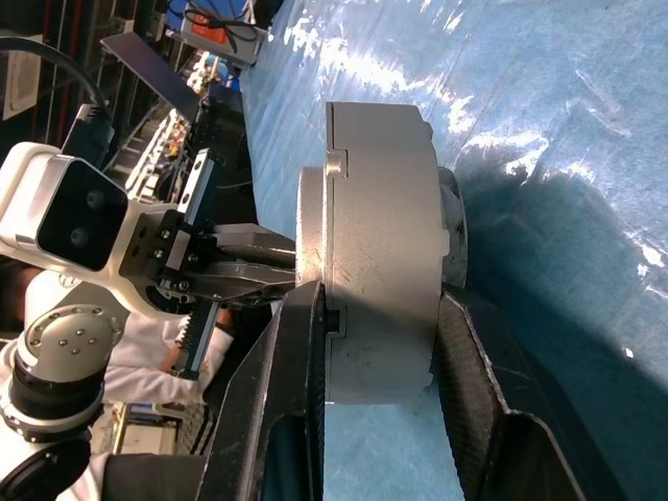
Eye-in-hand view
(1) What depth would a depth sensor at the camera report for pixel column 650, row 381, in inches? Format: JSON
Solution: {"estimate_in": 3.2}
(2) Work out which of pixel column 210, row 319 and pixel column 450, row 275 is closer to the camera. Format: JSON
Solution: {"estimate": "pixel column 450, row 275"}
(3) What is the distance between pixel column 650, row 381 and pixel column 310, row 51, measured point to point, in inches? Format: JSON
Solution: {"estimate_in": 15.8}
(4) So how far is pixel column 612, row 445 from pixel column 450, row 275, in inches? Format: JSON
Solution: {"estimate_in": 1.8}
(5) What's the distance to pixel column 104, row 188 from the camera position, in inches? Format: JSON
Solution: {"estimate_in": 7.3}
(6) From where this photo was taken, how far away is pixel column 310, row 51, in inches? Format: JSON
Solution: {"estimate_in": 15.9}
